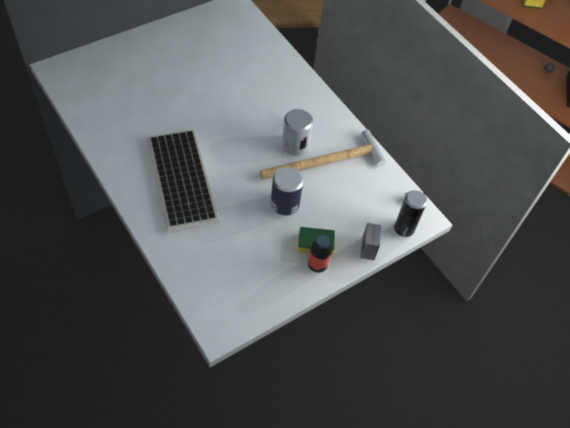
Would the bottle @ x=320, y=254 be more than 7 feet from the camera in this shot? No
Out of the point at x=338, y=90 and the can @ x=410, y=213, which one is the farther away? The point at x=338, y=90
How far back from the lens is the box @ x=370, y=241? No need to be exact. About 5 feet
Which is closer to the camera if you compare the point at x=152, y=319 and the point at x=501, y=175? The point at x=501, y=175
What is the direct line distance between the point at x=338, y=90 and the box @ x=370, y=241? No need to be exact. About 4 feet
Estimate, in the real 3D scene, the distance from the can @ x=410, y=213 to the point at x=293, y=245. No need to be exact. About 1 foot
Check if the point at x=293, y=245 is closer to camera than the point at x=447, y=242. Yes
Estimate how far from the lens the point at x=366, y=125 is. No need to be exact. About 8 feet
